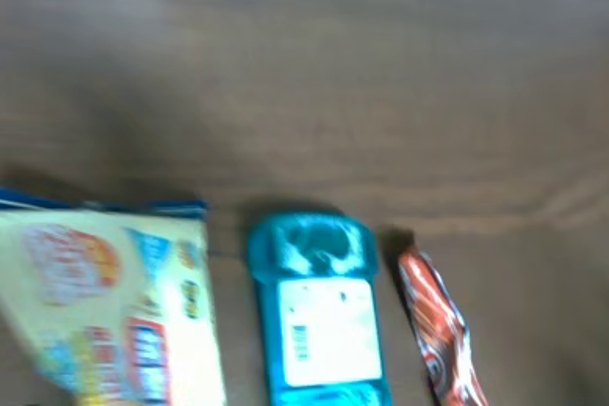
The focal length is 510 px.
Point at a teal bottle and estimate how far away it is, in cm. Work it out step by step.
Pixel: (313, 250)
Opposite edges: (268, 380), (384, 369)
Size in the image = √((384 - 268)² + (380 - 369)²) = 117 px
Actual size ≈ 6.5 cm
Distance = focal length · actual size / size in the image = 510 · 6.5 / 117 = 28.3 cm
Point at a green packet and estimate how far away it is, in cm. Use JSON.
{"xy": [94, 278], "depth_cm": 20.5}
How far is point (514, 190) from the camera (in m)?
0.413
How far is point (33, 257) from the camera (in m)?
0.195
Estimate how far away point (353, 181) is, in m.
0.356
